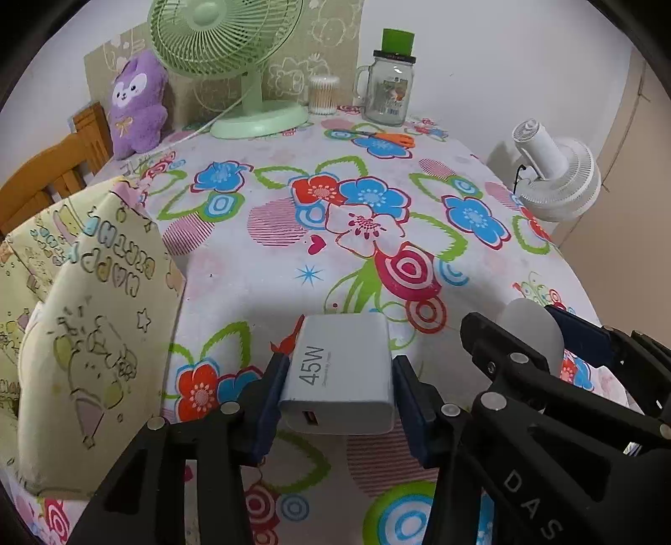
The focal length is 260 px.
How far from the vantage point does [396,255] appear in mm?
196

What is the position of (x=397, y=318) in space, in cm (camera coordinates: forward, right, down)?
(16.5, 3.9, 1.7)

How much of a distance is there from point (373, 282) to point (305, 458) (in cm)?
12.2

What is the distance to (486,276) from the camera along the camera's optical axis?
0.631 feet

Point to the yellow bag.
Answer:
(88,331)

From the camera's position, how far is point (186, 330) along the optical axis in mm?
149

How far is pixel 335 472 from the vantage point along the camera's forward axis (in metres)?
0.11

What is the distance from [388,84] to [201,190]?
33.7 cm

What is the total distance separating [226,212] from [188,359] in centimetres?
14.1

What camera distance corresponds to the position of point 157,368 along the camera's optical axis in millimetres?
120

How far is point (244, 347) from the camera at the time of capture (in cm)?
14.7

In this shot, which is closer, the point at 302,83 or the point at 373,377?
the point at 373,377

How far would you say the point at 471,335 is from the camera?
106mm

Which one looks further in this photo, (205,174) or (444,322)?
(205,174)

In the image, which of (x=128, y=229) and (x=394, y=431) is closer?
(x=128, y=229)

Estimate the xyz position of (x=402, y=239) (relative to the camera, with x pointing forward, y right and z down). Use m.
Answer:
(0.207, 0.054, -0.045)

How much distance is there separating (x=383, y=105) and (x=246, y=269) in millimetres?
371

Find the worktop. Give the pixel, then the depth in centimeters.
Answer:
(260,268), 18.1 centimeters

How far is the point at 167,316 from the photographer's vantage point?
0.451 ft

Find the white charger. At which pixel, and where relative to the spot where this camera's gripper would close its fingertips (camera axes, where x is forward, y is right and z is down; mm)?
(342, 373), offset (-32, 2, -3)
